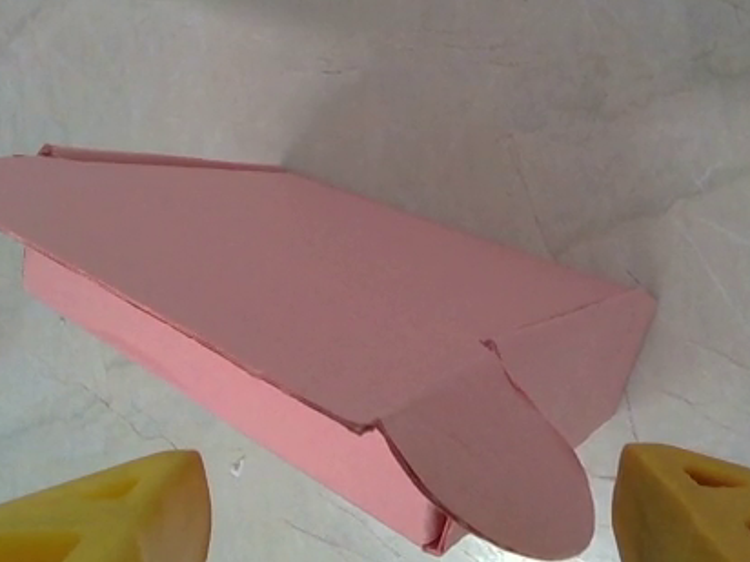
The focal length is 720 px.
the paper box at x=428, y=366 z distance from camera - 4.3 inches
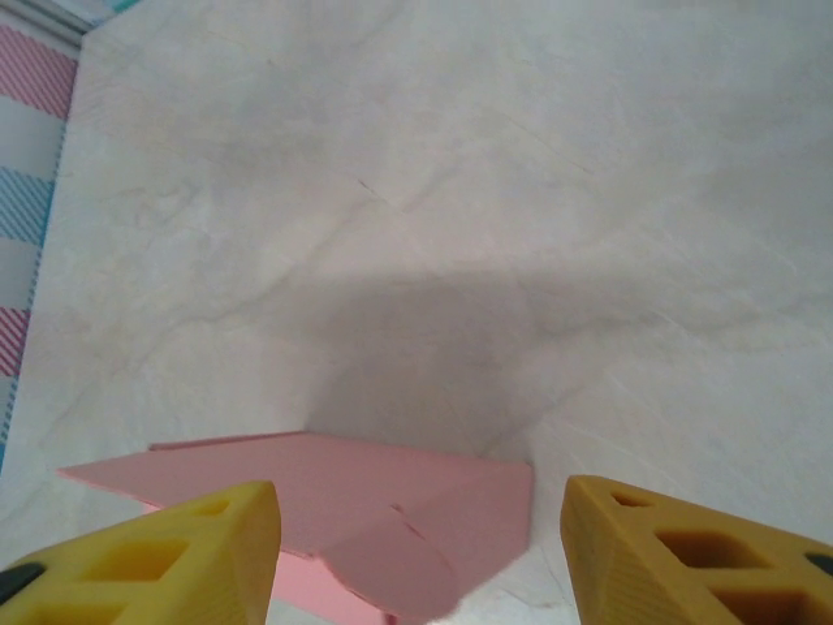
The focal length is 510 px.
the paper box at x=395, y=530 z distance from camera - 6.1 inches
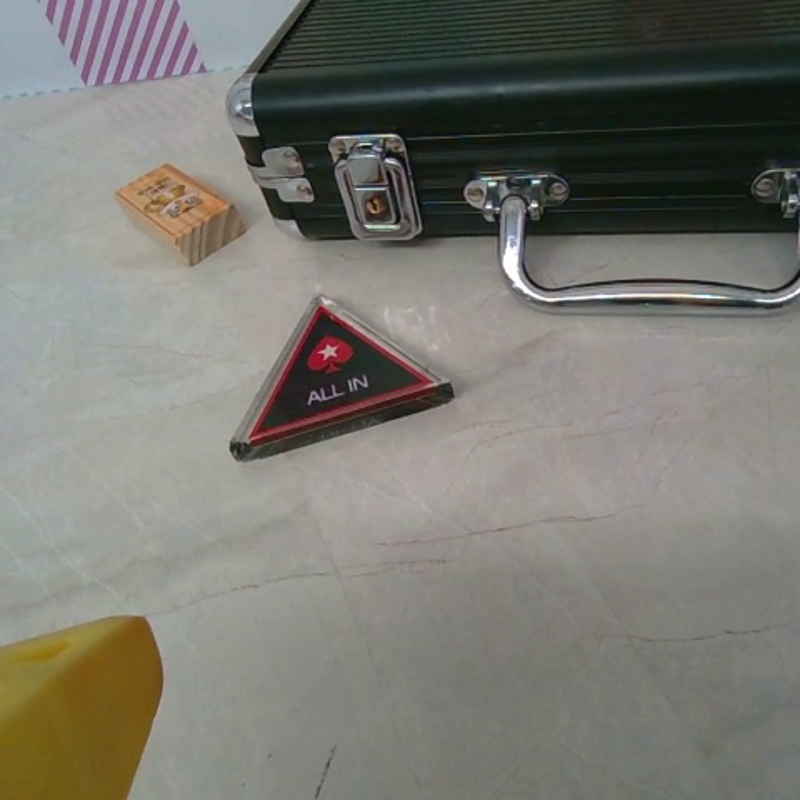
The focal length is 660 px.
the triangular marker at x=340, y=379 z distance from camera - 8.2 inches
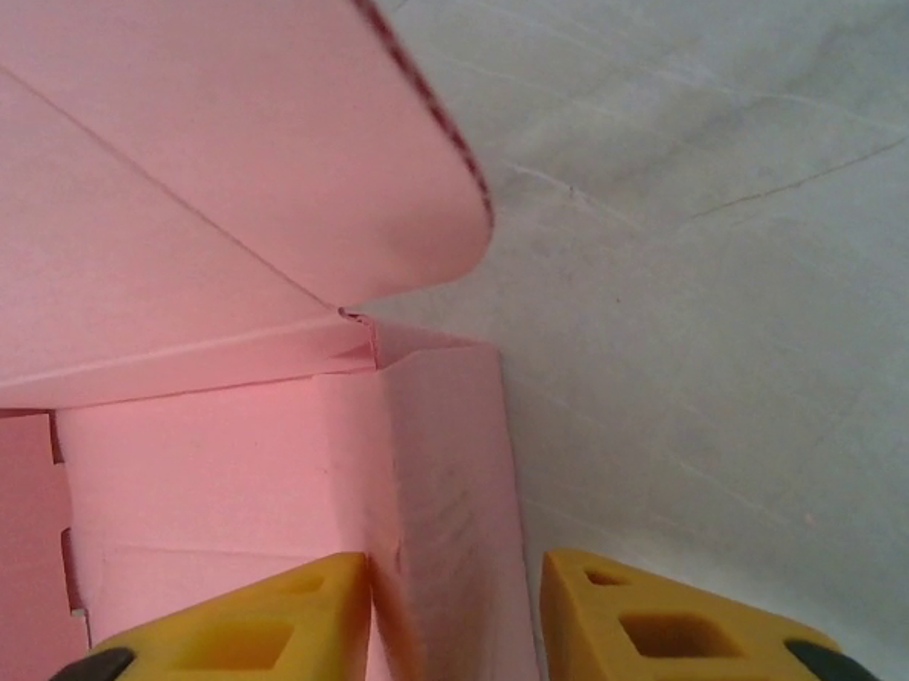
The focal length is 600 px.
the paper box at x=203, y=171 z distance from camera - 2.1 inches
